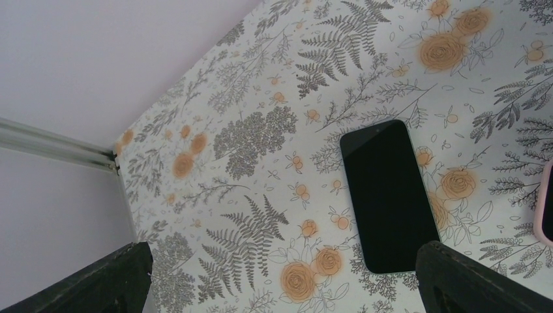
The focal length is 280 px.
Operator: Suppose the phone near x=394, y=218 is slid to the right in the camera's view while the gripper stays still. Relative to the gripper, is the phone moving toward it or away from it?
A. away from it
B. toward it
Robot: A
Operator: Which half of the frame is the worse place to drop a tool that must not touch the part of the pink case near x=538, y=231, right or left?
A. right
B. left
Robot: A
Operator: If this image were projected onto a see-through screen, is the pink case near x=538, y=231 on the right or left for viewers on the projector's side?
A. left
B. right
Robot: B
